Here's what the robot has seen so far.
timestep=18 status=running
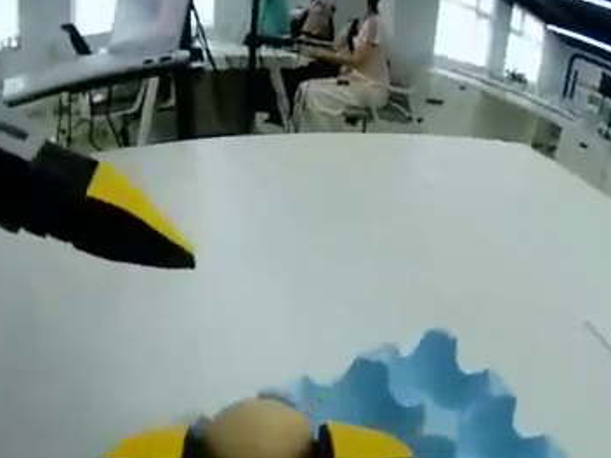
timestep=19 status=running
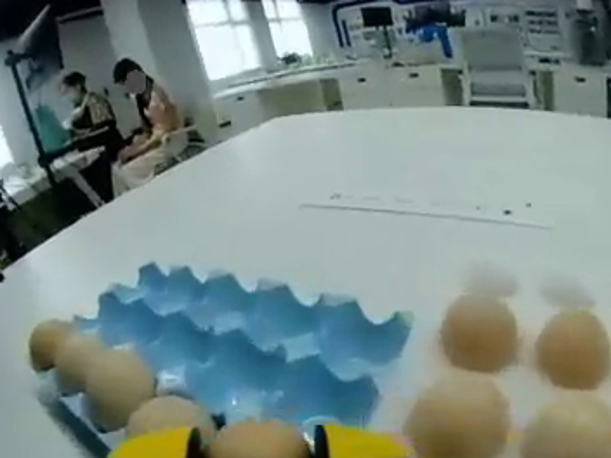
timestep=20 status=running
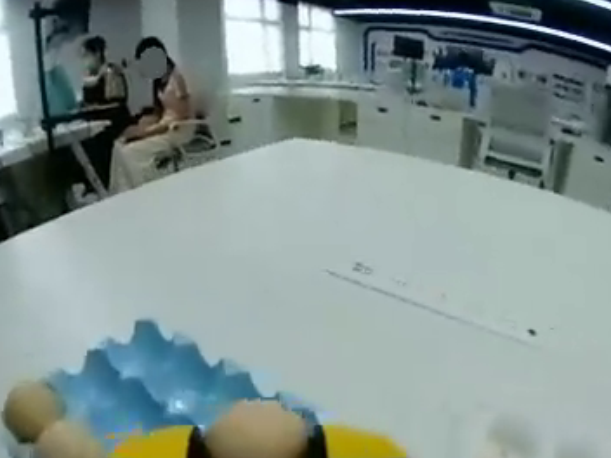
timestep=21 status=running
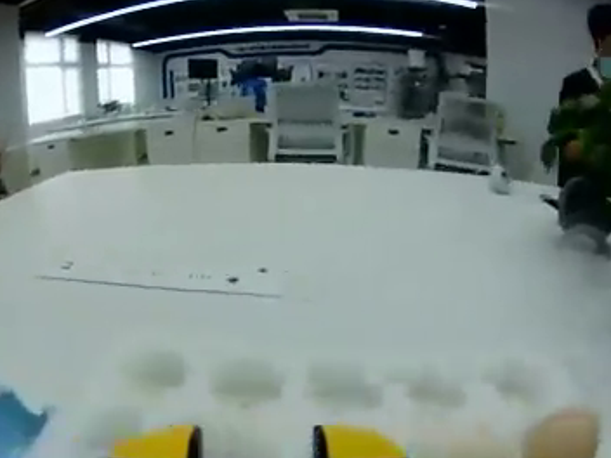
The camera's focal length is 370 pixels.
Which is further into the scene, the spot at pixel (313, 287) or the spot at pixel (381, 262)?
the spot at pixel (381, 262)
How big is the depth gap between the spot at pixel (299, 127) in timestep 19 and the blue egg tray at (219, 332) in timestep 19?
71.1 centimeters
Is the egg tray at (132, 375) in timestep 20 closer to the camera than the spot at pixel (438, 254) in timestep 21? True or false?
true
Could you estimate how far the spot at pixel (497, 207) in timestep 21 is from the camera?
60.4 centimeters
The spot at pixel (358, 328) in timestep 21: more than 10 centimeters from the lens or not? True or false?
true
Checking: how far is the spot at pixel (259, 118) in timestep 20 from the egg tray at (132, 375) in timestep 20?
310.9 centimeters
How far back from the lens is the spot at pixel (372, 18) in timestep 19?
485.7 centimeters
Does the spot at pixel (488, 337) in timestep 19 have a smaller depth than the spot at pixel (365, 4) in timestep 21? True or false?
true
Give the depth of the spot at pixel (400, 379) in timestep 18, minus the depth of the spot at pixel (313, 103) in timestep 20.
-320.1 centimeters
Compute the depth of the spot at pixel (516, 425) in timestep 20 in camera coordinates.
20.1 centimeters
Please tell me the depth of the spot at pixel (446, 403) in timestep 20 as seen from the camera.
22.9 centimeters
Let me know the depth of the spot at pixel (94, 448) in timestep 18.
12.2 centimeters
